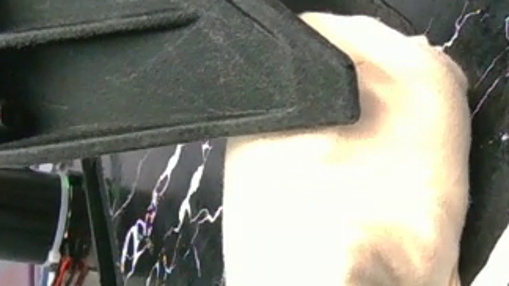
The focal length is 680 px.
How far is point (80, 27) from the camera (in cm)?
13.1
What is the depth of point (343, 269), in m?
0.134
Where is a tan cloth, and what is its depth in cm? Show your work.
Location: (343, 192)
Opposite edges: (224, 254), (457, 256)
Apparent span = sqrt((457 - 224)**2 + (256 - 254)**2) = 233 px
Physical span ~ 5.0 cm
Depth = focal length * physical span / apparent span = 680 * 5.0 / 233 = 14.6 cm
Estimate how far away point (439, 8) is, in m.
0.179
